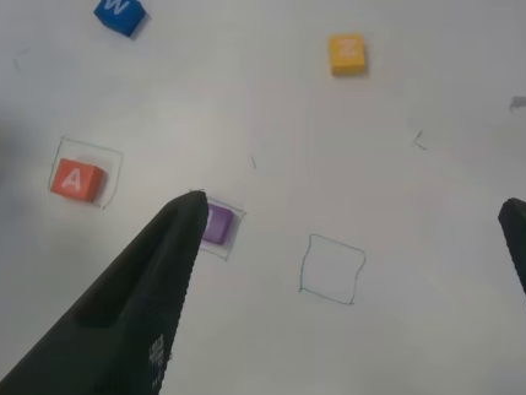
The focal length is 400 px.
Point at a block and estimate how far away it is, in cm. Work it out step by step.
Location: (77, 178)
Edges: (55, 173), (98, 187)
Apparent size = √((98 - 55)² + (187 - 173)²) = 45 px
Physical size ≈ 3.5 cm
Distance from the camera = focal length · physical size / apparent size = 400 · 3.5 / 45 = 31.1 cm
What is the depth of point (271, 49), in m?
0.360
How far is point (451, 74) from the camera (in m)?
0.364
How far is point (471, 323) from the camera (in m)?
0.336
